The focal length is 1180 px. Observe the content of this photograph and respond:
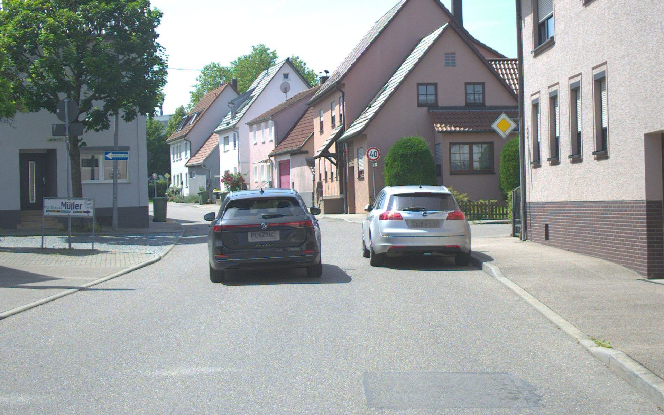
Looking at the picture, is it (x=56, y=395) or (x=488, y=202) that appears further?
(x=488, y=202)

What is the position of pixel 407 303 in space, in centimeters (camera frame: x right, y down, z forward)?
(97, 124, 1471)

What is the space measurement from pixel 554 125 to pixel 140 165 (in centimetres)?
1999

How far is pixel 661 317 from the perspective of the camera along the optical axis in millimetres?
12592

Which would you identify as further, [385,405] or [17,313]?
[17,313]

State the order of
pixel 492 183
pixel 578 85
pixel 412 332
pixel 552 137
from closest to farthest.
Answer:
pixel 412 332 → pixel 578 85 → pixel 552 137 → pixel 492 183

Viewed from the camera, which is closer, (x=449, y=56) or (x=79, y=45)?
(x=79, y=45)

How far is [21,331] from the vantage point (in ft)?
43.5

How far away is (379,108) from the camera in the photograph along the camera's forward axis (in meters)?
52.1

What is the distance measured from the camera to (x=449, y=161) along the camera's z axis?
166ft

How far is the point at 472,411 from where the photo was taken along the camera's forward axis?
26.0ft

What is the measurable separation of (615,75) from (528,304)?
6464mm

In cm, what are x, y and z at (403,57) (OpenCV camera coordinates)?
(347, -682, 5569)

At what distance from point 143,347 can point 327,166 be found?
55551 mm

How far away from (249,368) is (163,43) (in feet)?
90.3

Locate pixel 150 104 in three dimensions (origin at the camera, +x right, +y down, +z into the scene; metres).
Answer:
(-6.23, -3.39, 41.13)

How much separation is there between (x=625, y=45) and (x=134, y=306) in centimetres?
906

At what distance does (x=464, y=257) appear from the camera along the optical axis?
20.9 m

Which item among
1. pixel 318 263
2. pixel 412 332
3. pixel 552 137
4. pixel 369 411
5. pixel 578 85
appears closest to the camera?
pixel 369 411

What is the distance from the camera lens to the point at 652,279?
17472mm

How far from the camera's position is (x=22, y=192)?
39.7m

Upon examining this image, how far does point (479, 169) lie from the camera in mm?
49752

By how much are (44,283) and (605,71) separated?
10.1 meters
